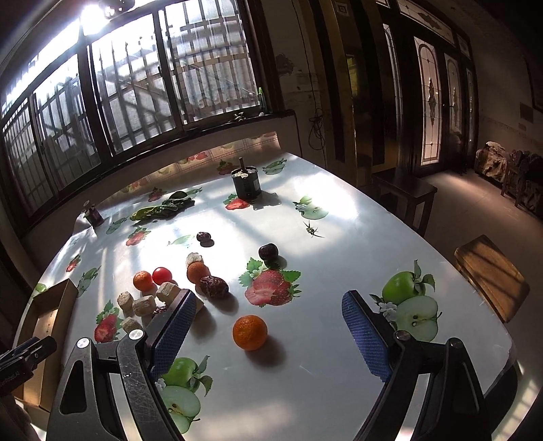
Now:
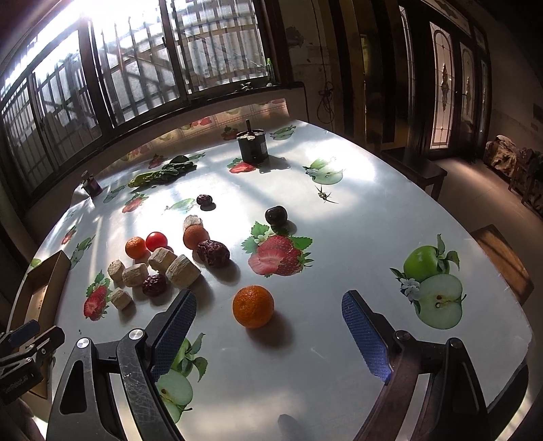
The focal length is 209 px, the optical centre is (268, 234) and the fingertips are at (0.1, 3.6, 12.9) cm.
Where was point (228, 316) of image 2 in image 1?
[229, 341]
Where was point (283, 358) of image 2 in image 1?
[277, 374]
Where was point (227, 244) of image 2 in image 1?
[226, 279]
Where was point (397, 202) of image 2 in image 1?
[377, 234]
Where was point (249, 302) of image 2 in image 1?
[246, 329]
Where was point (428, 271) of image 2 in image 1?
[405, 295]
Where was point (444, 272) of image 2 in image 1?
[420, 294]
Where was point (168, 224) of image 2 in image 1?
[170, 257]
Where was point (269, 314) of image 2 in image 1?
[263, 338]
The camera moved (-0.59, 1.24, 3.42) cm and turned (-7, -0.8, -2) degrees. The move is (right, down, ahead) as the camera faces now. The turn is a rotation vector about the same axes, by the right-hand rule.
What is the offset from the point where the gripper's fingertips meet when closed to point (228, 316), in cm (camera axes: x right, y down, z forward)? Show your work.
In image 1: (229, 341)
Lens distortion: too large to triangulate
Estimated depth: about 18.1 cm
Right of the camera: about -3.7 cm
Down from the camera: about 7.7 cm
Offset = (right, down, depth) - fingertips = (-3.7, 7.7, 18.1) - (0.1, 3.6, 12.9) = (-3.8, 4.1, 5.2) cm
Would closing now pinch that exact spot? no
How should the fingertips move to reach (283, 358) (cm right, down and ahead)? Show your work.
In image 1: (277, 374)
Lens distortion: too large to triangulate
Estimated depth: about 14.5 cm
Right of the camera: about 1.2 cm
Down from the camera: about 9.9 cm
Offset = (right, down, depth) - fingertips = (1.2, 9.9, 14.5) - (0.1, 3.6, 12.9) = (1.1, 6.3, 1.6) cm
Would closing now pinch that exact spot? no
